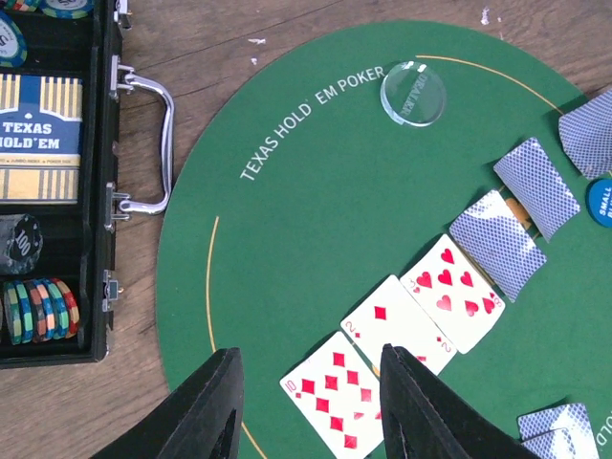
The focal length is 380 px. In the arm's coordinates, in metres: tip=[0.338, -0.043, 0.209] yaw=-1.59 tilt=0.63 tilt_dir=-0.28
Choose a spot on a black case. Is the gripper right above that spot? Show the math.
Black case: at (77, 48)
Spot straight below the gripper: (265, 323)
Gap right in the image ~ -0.145 m
Gap up in the image ~ 0.208 m
Image right, in the arm's axes = (cos(yaw), sin(yaw)) = (cos(-1.59), sin(-1.59)) = (-0.019, -1.000)
Image up, in the arm's axes = (-sin(yaw), cos(yaw)) = (1.000, -0.019)
Move = gap right * image right + gap up * image up = -0.145 * (-0.019, -1.000) + 0.208 * (1.000, -0.019) = (0.211, 0.141) m
Target = tip + move = (0.338, -0.043) + (0.211, 0.141) = (0.549, 0.098) m
Distance to move = sqrt(0.211**2 + 0.141**2) = 0.254 m
Lined up (within 0.02 m)? 0.254 >= 0.02, so no
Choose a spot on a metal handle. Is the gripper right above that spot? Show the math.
Metal handle: at (132, 81)
Spot straight below the gripper: (265, 323)
Gap right in the image ~ -0.100 m
Gap up in the image ~ 0.176 m
Image right, in the arm's axes = (cos(yaw), sin(yaw)) = (cos(-1.59), sin(-1.59)) = (-0.019, -1.000)
Image up, in the arm's axes = (-sin(yaw), cos(yaw)) = (1.000, -0.019)
Move = gap right * image right + gap up * image up = -0.100 * (-0.019, -1.000) + 0.176 * (1.000, -0.019) = (0.178, 0.097) m
Target = tip + move = (0.338, -0.043) + (0.178, 0.097) = (0.516, 0.054) m
Distance to move = sqrt(0.178**2 + 0.097**2) = 0.203 m
Lined up (within 0.02 m)? 0.203 >= 0.02, so no
